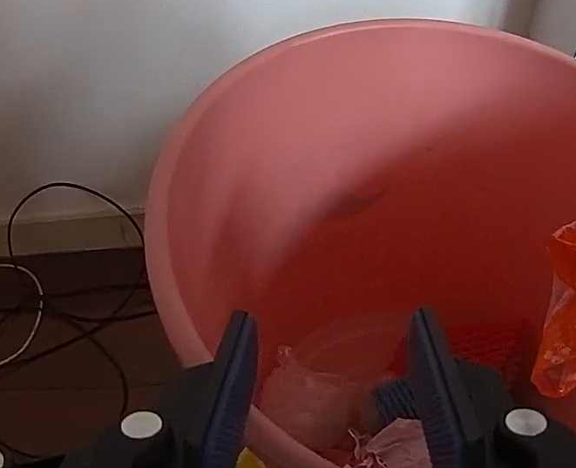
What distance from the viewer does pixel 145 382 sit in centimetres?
66.3

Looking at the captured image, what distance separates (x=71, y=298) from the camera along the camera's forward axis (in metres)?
0.74

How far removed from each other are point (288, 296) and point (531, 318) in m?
0.15

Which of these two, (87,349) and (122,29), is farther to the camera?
(87,349)

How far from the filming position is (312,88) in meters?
0.24

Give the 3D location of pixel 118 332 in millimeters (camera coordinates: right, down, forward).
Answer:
(-234, 137, 708)

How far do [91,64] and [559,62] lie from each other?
51.6 centimetres

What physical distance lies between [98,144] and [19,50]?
0.545 ft

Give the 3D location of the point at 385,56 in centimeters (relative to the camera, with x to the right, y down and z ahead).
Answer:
(4.5, -8.4, 24.1)

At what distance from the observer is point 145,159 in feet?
2.28

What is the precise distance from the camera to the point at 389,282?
34.6 cm

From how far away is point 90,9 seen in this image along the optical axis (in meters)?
0.52

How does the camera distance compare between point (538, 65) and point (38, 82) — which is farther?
point (38, 82)

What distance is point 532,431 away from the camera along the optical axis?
7.3 cm

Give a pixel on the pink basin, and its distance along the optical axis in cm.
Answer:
(341, 138), 26.9 cm

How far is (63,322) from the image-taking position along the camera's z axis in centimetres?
71.0

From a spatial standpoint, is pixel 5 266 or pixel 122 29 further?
pixel 5 266

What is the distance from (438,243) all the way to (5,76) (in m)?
0.53
